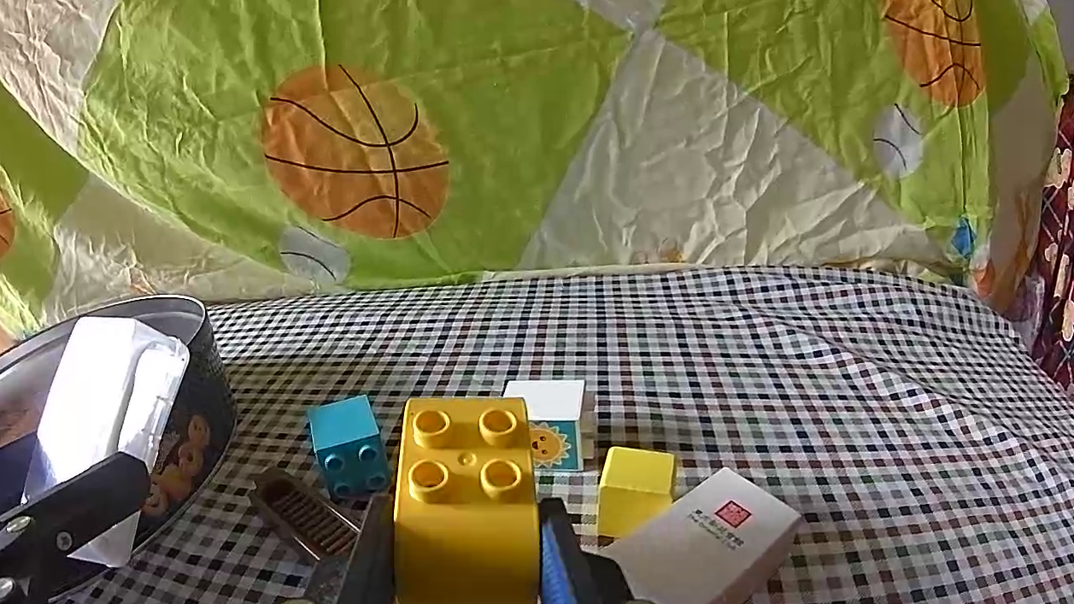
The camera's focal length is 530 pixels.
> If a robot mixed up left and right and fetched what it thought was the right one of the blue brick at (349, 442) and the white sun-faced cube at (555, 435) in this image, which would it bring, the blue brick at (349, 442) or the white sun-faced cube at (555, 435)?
The blue brick
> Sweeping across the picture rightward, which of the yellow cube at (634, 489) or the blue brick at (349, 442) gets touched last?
The yellow cube
